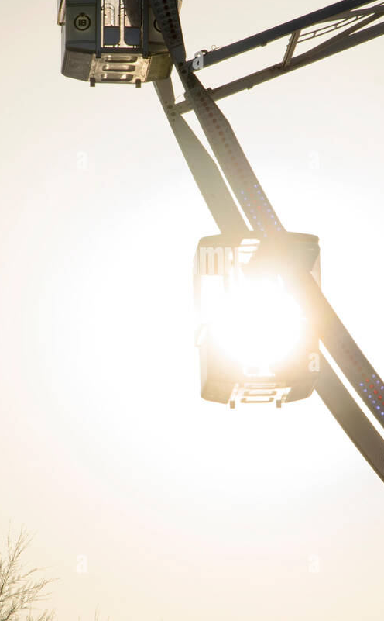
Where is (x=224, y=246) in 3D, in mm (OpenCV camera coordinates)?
(579, -1157, 27411)

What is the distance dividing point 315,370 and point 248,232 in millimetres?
2919

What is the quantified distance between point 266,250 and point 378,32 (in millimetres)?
5458

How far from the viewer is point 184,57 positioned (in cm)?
2862

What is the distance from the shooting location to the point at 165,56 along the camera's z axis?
1137 inches

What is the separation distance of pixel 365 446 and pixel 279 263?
14.2ft

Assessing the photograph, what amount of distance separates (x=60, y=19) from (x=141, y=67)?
1.87 m

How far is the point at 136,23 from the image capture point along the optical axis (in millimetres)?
28745

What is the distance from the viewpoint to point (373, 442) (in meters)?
29.3

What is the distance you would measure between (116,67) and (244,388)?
694 cm

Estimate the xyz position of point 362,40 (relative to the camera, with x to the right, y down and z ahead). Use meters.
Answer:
(3.33, -5.25, 29.63)

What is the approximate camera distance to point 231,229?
92.8 ft

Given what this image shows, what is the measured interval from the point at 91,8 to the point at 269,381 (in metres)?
7.77

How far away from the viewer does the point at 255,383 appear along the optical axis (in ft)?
86.8

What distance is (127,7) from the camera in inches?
1138

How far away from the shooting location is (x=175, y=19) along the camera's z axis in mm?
28475

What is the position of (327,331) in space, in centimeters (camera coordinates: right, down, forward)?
(247, 38, 2770)

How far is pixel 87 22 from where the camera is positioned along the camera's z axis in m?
28.3
